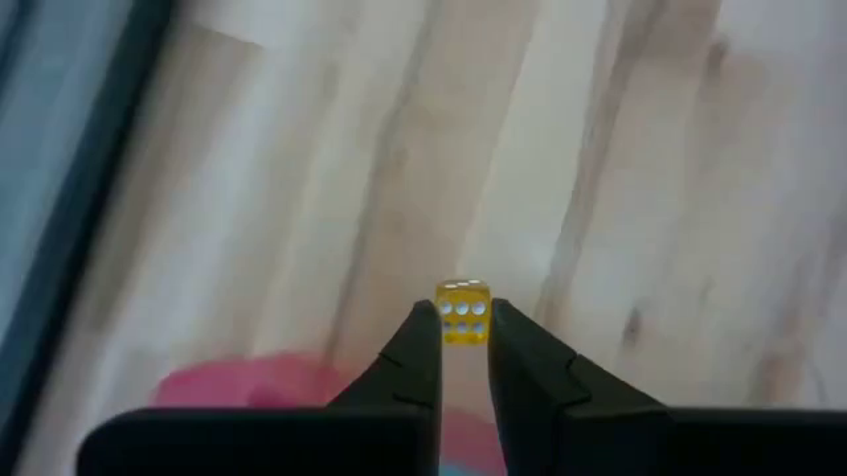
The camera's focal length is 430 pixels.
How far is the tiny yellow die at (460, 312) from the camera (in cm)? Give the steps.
True size: about 1.2 cm
Endpoints: (440, 312), (490, 312)
Size in the image = 490 - 440 = 50 px
Distance = focal length * true size / size in the image = 430 * 1.2 / 50 = 10.3 cm
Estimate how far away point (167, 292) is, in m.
0.22
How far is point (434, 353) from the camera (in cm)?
7.6
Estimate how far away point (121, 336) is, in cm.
21.9
